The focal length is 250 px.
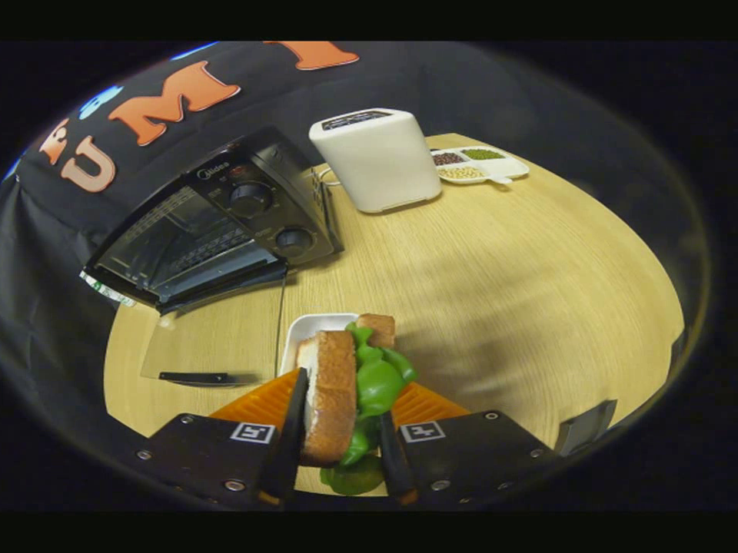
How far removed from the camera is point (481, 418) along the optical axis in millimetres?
71

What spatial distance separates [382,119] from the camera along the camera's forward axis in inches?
8.16

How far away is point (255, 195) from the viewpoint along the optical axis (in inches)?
7.04

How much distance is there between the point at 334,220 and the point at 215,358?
0.871 feet

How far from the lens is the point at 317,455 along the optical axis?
0.070 m

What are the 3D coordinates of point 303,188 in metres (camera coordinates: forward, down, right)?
(0.238, -0.105, -0.065)

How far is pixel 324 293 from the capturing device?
0.866 feet

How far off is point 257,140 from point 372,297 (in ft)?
0.659

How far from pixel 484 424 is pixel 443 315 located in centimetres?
14.0

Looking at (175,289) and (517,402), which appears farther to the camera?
(175,289)

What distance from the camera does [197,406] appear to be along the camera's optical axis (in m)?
0.230

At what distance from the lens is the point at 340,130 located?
0.214m

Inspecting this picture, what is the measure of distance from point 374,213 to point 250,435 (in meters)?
0.300

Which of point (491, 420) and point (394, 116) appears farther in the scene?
point (394, 116)

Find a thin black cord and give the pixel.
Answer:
(279,326)

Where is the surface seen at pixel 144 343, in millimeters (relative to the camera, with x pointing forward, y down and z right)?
(371, 168, -490)

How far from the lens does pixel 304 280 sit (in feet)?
0.936

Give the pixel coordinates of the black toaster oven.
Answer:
[218, 223]

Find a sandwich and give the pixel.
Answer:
[334,369]

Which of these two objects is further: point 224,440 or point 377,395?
point 377,395

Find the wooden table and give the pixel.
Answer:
(494, 293)

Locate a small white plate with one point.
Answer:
(312, 330)

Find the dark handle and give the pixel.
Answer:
(203, 376)
